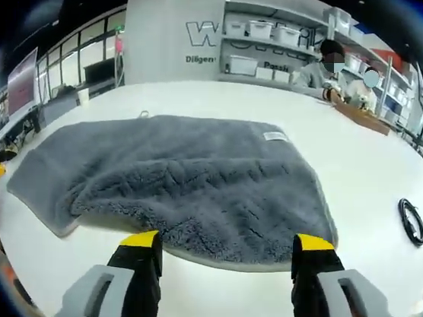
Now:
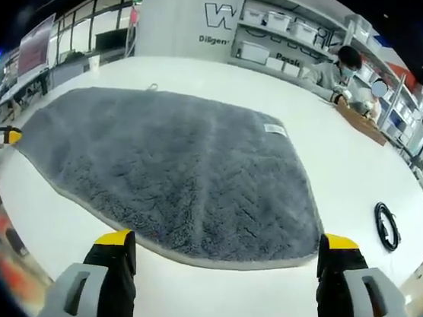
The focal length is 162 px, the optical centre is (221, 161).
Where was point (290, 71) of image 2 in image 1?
[280, 78]
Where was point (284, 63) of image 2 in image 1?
[274, 71]
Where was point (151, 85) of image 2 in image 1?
[141, 112]
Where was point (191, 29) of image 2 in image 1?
[177, 51]
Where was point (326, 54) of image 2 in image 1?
[313, 53]
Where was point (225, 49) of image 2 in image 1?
[213, 67]
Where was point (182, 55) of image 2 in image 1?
[171, 78]
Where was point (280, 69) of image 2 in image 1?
[270, 78]
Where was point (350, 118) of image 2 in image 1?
[351, 115]
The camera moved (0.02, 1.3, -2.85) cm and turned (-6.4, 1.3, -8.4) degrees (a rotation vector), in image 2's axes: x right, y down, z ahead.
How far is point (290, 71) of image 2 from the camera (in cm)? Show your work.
Match in image 1: (280, 78)
Lens distortion: too large to triangulate
Depth: about 195.1 cm
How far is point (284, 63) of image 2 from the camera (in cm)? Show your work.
Match in image 1: (274, 71)
Lens distortion: too large to triangulate
Depth: about 188.0 cm
